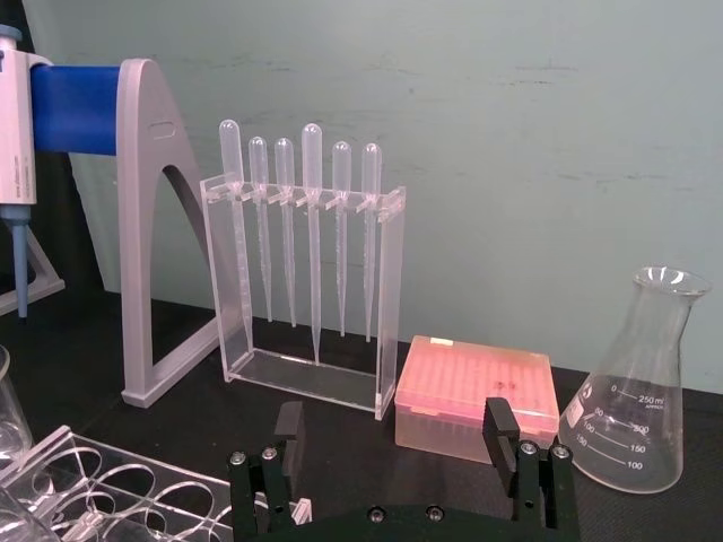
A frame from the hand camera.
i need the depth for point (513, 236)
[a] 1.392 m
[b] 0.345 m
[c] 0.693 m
c
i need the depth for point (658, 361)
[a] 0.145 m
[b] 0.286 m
b
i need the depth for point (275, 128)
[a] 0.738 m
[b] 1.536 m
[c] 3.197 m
a
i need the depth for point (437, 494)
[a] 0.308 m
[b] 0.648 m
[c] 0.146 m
a
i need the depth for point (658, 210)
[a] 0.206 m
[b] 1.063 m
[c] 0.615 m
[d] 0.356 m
c
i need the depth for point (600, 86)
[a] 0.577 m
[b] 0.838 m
a
